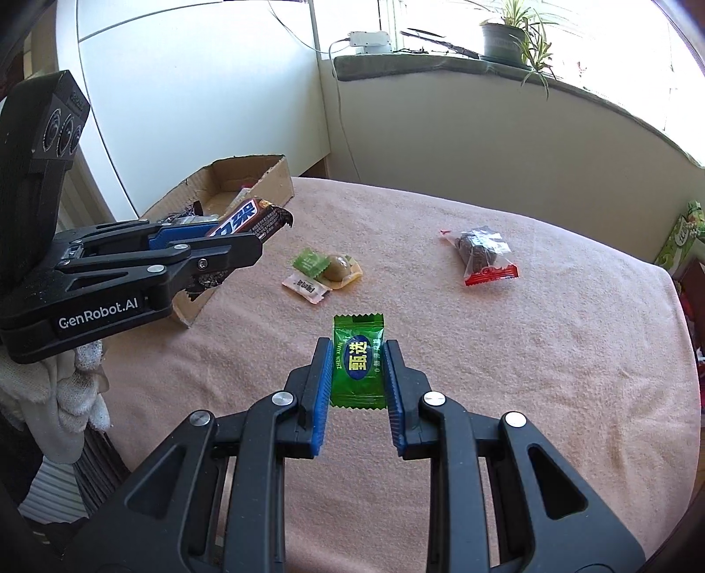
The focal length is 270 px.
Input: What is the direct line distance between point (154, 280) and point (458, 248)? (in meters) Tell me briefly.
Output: My estimate is 0.26 m.
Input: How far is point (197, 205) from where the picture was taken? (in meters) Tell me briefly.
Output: The depth is 0.34 m.
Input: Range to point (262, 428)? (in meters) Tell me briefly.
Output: Point (262, 428) sits about 0.06 m away.
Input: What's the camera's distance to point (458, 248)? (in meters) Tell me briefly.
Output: 0.26 m, roughly.
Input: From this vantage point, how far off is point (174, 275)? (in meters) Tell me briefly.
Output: Somewhere near 0.09 m.
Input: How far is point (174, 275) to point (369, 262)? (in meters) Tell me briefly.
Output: About 0.20 m.
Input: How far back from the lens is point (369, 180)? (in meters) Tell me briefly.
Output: That's 0.81 m.
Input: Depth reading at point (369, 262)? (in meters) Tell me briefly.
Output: That's 0.27 m.
